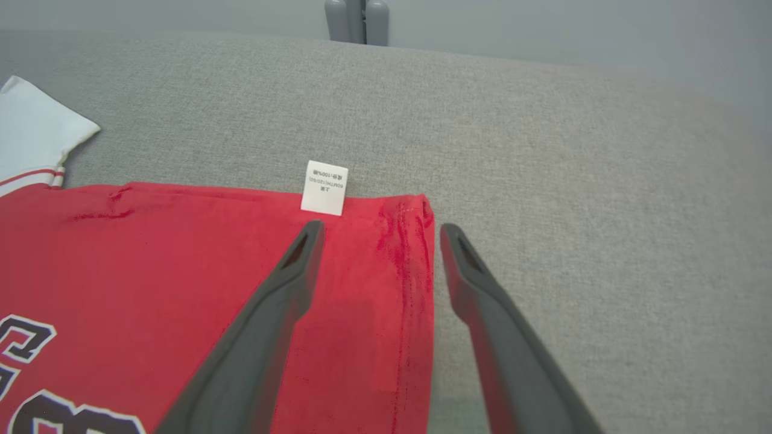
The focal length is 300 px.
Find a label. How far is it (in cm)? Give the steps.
Pixel: (325, 187)
Edge pixels: (304, 184), (345, 191)
Size in pixels = √((345 − 304)² + (191 − 184)²) = 42 px
Actual size ≈ 2.6 cm
Depth = focal length × actual size / size in pixels = 300 × 2.6 / 42 = 18.6 cm
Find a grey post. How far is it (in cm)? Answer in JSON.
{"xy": [356, 21], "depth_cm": 51.2}
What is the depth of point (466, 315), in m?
0.080
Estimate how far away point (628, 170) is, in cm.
21.1
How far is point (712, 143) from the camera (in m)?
0.226
